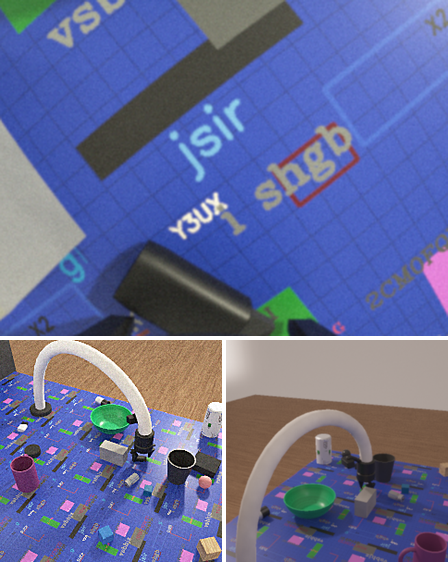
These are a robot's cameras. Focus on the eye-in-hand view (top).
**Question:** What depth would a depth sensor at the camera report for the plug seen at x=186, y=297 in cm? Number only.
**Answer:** 11.2

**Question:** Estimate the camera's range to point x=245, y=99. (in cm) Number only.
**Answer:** 12.0

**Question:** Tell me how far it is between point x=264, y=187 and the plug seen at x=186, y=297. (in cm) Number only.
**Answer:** 4.1

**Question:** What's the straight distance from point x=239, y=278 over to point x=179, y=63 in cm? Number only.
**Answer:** 7.1

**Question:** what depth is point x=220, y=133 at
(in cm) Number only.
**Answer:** 12.1

